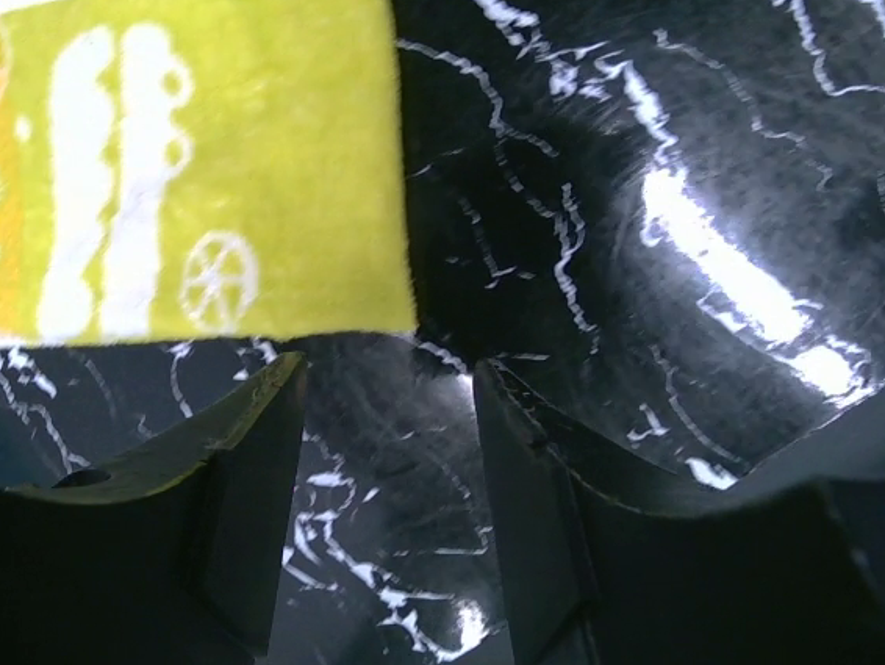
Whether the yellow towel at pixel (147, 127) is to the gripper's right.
No
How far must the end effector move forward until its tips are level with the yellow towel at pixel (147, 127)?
Looks like 8.4 cm.
